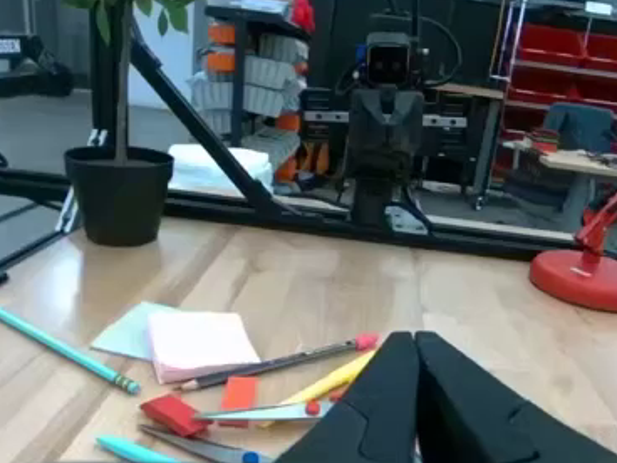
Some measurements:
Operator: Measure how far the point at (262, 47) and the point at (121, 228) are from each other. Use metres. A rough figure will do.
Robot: 2.48
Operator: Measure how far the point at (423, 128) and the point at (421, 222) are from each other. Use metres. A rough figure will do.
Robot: 0.21
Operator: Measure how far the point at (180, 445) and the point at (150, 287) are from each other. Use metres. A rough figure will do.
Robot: 0.24
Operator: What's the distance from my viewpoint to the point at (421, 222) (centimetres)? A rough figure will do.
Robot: 77
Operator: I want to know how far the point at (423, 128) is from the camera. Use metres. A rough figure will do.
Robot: 0.59
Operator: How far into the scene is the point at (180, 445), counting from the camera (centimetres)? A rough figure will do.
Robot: 33
